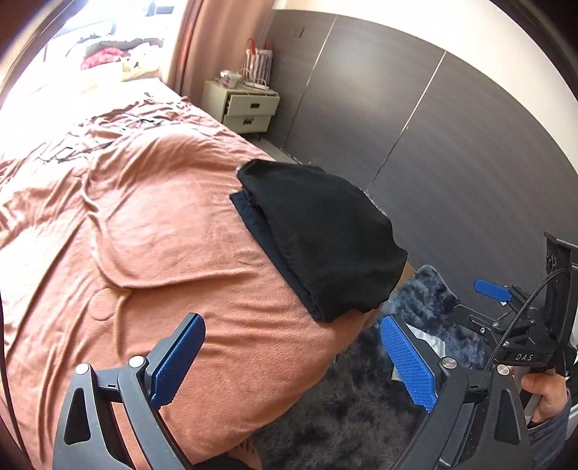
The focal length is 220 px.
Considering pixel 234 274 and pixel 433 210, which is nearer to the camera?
pixel 234 274

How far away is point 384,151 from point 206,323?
3.755 ft

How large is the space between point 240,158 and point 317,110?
0.961 meters

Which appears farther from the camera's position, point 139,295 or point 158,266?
point 158,266

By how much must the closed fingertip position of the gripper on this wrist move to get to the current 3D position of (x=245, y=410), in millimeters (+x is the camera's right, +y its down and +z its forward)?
(-53, 153, 77)

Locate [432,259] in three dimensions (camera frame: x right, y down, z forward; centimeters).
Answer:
(77.7, 4.9, 103.9)

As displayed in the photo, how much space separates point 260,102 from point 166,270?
135.5 centimetres

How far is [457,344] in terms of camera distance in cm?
82.1

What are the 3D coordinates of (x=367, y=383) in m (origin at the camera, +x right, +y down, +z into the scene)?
(0.279, 0.487, 0.671)

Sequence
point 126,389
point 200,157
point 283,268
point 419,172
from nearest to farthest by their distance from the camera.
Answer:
point 126,389
point 283,268
point 200,157
point 419,172

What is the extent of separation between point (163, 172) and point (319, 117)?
3.633 ft

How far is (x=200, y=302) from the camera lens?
0.912 feet

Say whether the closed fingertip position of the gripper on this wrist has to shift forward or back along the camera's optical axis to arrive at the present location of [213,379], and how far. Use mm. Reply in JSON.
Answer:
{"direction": "forward", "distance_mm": 88}

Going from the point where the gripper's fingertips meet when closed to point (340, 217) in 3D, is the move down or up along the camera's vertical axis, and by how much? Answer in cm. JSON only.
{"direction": "up", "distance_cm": 9.2}

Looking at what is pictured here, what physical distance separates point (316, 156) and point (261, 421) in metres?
1.392

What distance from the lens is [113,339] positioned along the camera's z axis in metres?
0.196

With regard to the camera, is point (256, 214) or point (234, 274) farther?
point (256, 214)

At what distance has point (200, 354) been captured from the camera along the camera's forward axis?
233mm

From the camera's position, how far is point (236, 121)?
4.070ft

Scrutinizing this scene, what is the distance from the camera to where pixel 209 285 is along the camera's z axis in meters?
0.297

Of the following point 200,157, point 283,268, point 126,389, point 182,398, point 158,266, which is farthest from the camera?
point 200,157

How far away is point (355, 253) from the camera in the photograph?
356 millimetres

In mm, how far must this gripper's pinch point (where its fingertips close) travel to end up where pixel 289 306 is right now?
193

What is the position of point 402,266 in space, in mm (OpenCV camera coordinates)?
(208, 31, 375)

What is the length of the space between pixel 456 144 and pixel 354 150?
0.582 m

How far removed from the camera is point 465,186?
0.780m

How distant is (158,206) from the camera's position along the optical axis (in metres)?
0.360
